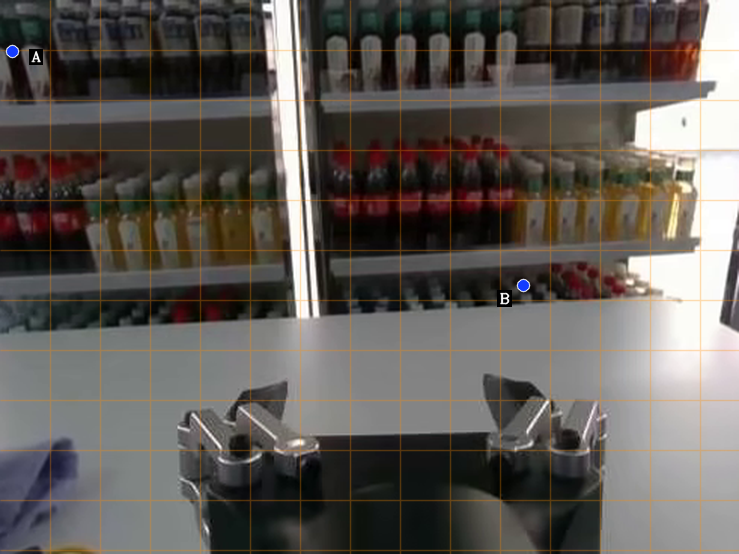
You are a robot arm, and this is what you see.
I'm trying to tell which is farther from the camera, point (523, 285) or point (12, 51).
Point (523, 285).

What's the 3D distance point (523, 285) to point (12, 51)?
128.3 centimeters.

